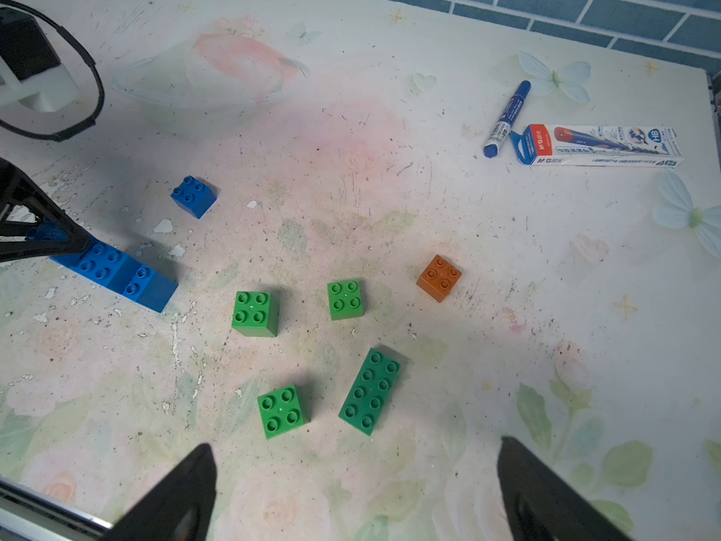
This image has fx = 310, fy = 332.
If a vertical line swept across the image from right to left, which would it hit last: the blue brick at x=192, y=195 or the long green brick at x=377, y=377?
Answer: The blue brick
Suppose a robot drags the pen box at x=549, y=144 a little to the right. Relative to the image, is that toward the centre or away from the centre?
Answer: Away from the centre
